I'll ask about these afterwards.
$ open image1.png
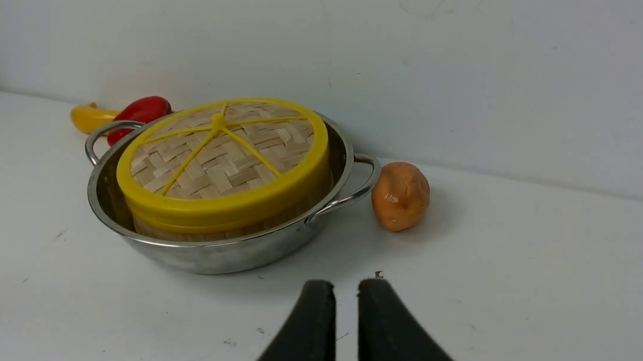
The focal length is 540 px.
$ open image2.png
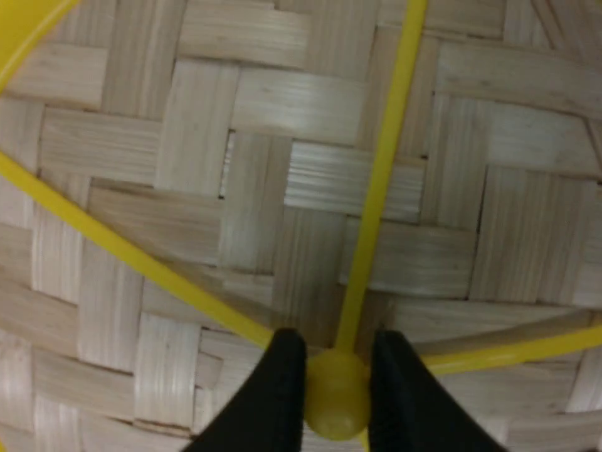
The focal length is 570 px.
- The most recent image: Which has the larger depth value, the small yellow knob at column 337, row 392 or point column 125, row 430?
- point column 125, row 430
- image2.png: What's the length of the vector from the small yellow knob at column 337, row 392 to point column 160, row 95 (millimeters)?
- Roughly 72 millimeters in a straight line.
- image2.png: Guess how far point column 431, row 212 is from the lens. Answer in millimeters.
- Point column 431, row 212 sits about 119 millimeters away.
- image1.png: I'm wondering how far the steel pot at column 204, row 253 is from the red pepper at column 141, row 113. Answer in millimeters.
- Just about 283 millimeters.
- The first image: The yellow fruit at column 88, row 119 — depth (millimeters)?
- Maybe 767 millimeters.
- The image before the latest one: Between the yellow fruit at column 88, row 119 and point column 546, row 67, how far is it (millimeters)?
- Estimated: 601 millimeters.
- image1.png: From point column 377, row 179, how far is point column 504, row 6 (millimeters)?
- Looks like 218 millimeters.
